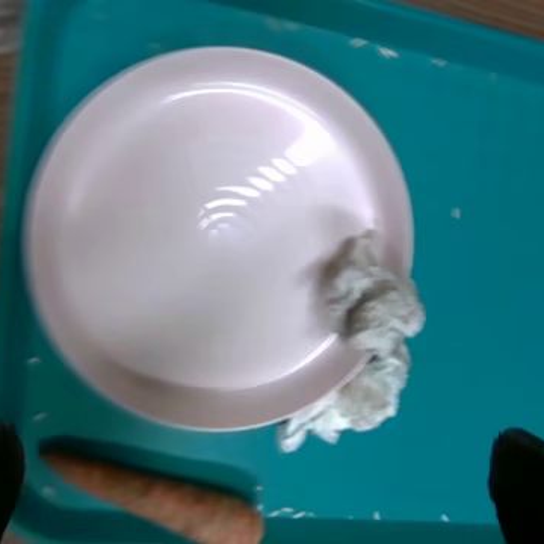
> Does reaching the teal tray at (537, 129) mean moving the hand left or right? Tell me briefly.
I'm going with right.
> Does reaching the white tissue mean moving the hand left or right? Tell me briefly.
I'm going with right.
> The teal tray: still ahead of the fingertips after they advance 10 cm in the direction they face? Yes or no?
yes
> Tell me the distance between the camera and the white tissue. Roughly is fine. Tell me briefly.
Depth: 23 cm.
